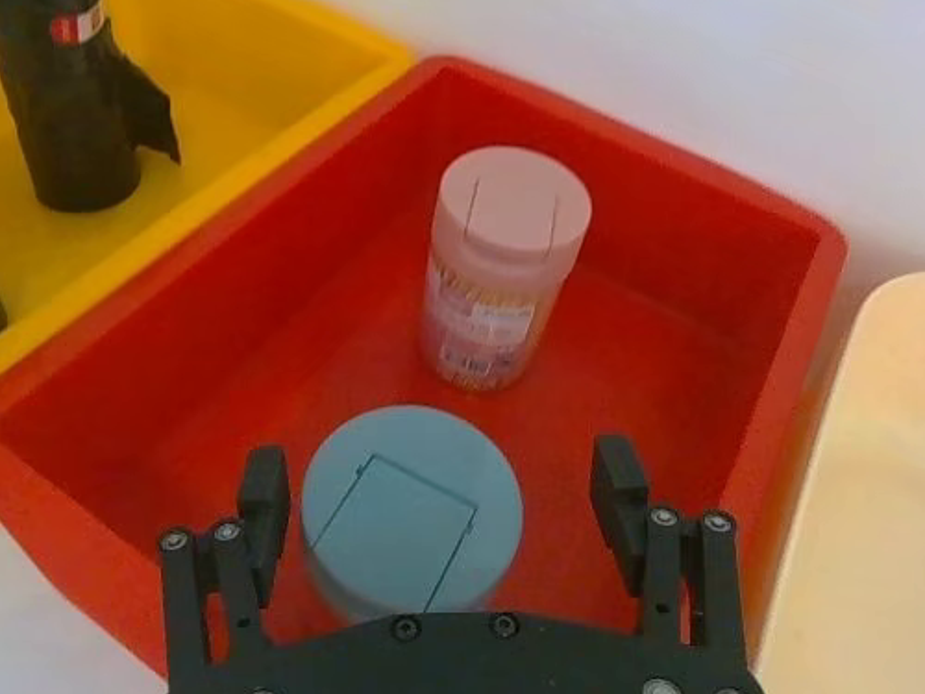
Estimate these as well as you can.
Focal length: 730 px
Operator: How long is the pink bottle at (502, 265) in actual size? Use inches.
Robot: Estimated 3.5 in.
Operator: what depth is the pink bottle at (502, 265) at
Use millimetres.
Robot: Estimated at 224 mm.
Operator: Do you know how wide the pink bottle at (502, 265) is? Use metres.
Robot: 0.045 m, roughly.
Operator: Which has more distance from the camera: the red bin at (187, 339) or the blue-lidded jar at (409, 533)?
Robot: The more distant is the red bin.
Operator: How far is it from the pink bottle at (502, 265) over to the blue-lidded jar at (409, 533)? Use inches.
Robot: About 3.8 in.
